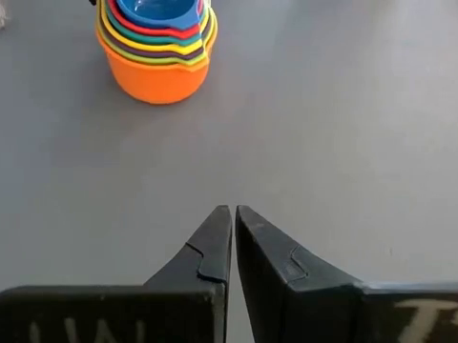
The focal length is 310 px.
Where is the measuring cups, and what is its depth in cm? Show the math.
Location: (156, 48)
Edge pixels: (104, 52), (211, 52)
Apparent size = 211 - 104 = 107 px
True size: about 7.3 cm
Depth = focal length * true size / apparent size = 310 * 7.3 / 107 = 21.1 cm
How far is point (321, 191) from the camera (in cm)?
23.4
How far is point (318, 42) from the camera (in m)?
0.299
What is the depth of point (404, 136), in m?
0.263
